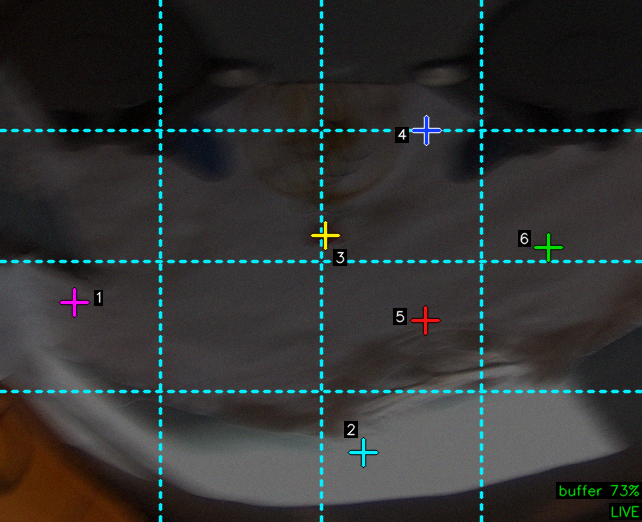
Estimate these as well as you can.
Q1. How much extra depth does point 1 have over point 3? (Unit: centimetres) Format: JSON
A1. {"estimate_cm": 9.0}

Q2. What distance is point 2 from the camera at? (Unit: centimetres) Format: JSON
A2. {"estimate_cm": 30.6}

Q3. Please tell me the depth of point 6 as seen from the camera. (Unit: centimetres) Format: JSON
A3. {"estimate_cm": 18.1}

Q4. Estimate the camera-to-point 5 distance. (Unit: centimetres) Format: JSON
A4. {"estimate_cm": 22.4}

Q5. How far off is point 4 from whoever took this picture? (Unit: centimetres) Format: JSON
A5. {"estimate_cm": 16.7}

